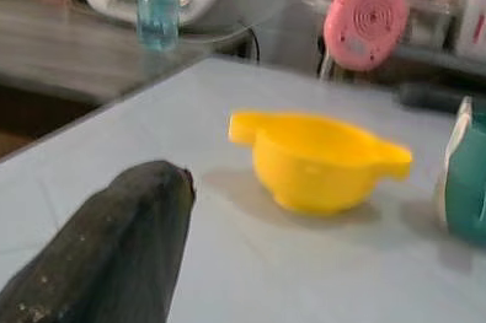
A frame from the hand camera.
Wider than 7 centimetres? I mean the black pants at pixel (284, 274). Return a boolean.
Can't see any black pants.
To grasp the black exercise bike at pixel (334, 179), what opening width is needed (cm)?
No black exercise bike in this image.
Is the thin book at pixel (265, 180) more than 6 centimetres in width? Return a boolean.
Can't see any thin book.
